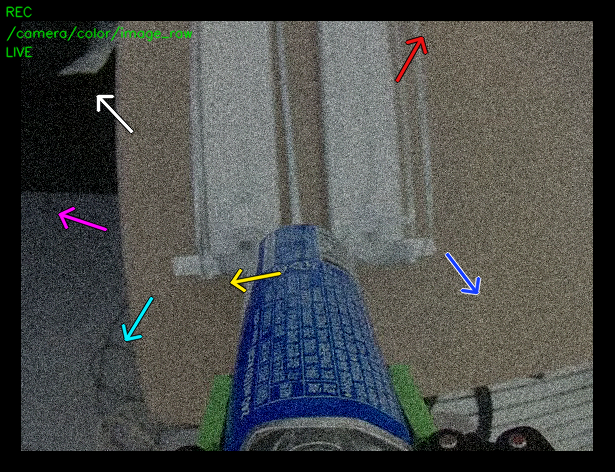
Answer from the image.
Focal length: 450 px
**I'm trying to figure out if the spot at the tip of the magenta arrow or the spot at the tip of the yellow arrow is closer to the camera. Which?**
The spot at the tip of the yellow arrow.

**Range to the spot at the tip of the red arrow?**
42.5 cm.

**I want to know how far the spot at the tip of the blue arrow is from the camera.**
44.5 cm.

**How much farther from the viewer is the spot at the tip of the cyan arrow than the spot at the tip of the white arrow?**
43.1 cm.

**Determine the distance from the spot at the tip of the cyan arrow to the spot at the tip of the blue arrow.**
116.7 cm.

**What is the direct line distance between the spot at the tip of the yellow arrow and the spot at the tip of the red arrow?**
31.0 cm.

